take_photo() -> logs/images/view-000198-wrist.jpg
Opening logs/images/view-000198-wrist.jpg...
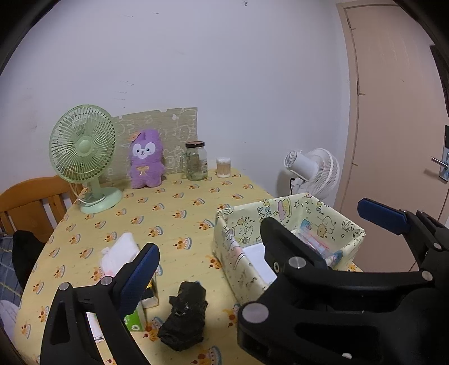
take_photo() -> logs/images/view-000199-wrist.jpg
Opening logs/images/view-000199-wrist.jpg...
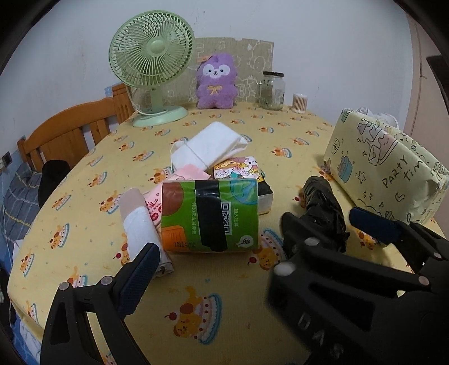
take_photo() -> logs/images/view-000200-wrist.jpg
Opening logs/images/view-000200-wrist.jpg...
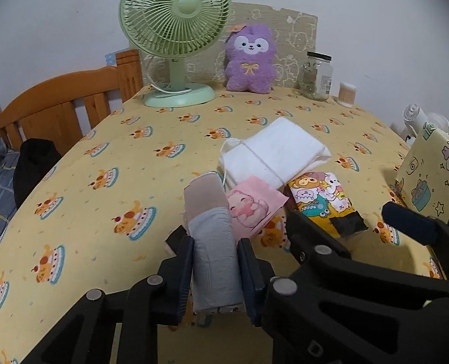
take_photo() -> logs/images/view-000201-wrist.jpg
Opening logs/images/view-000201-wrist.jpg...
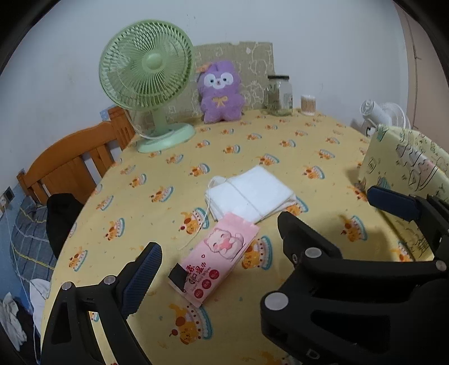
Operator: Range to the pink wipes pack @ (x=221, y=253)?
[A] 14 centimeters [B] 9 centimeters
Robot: A
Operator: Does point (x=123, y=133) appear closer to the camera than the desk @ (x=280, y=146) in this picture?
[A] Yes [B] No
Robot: B
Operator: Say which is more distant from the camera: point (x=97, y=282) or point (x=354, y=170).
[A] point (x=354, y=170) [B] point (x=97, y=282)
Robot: A
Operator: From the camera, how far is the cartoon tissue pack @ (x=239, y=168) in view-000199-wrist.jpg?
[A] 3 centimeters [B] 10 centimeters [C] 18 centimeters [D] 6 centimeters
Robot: C
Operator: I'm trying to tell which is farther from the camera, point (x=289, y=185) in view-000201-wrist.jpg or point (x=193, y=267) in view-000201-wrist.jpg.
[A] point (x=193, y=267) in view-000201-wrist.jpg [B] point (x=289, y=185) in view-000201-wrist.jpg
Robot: B
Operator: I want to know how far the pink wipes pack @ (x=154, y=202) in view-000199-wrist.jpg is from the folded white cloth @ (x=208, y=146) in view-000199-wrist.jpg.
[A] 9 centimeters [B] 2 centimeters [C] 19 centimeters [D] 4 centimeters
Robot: A
